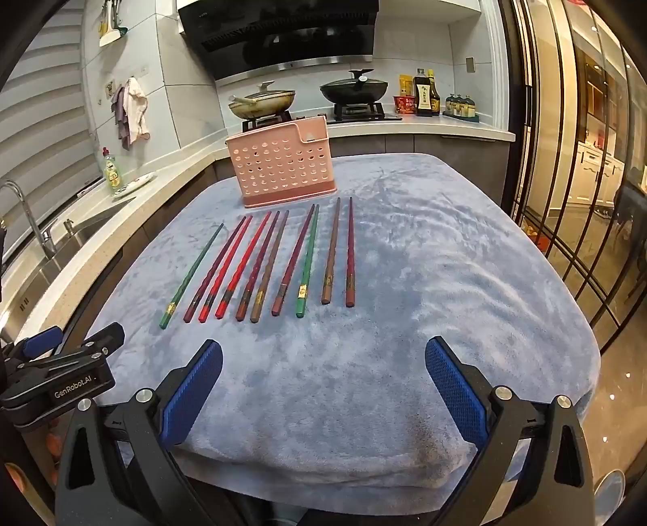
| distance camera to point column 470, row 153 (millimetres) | 865 |
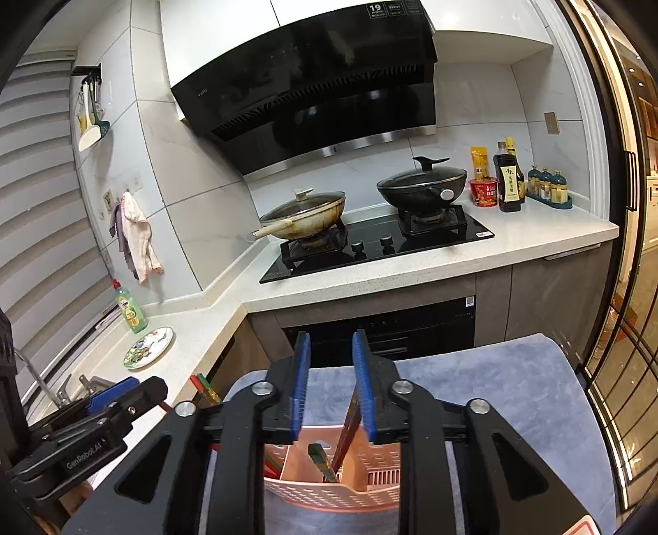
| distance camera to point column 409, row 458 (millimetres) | 52 |
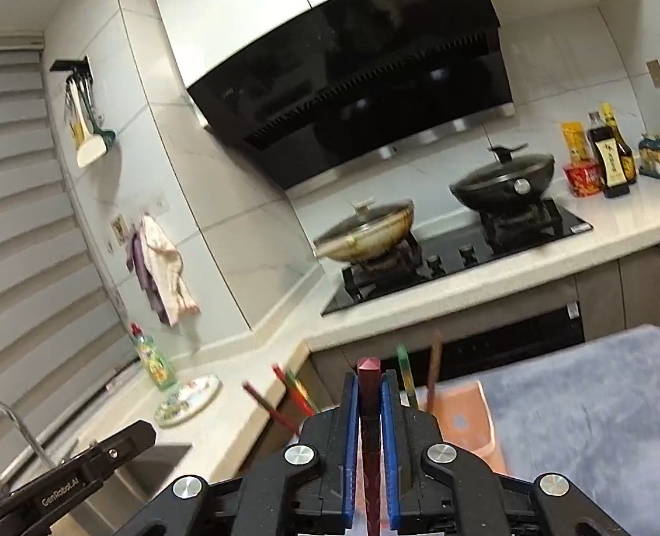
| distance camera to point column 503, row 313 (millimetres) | 746 |
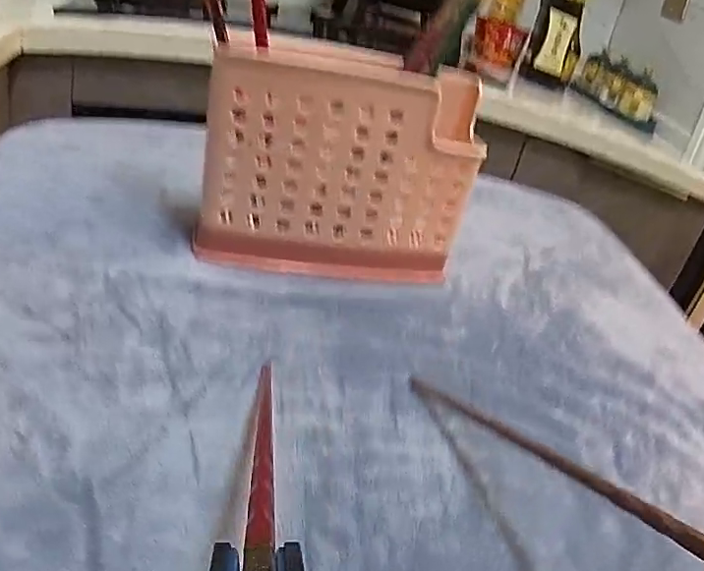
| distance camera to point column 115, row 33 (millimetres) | 742 |
